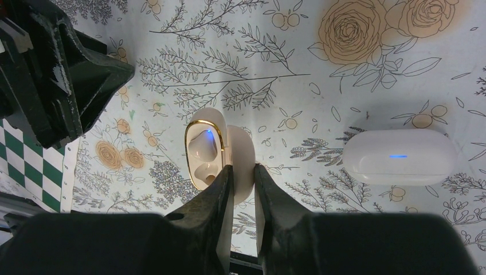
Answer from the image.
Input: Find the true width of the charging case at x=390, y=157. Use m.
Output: Approximately 0.037 metres.
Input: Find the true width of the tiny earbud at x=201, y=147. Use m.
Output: Approximately 0.015 metres.
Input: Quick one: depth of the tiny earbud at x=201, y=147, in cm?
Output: It's roughly 14.2 centimetres from the lens.
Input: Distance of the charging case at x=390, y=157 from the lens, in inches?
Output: I'd say 6.3 inches.
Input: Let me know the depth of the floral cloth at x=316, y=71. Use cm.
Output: 17.7 centimetres.
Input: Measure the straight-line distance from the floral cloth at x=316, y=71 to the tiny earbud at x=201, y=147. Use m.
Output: approx 0.099 metres
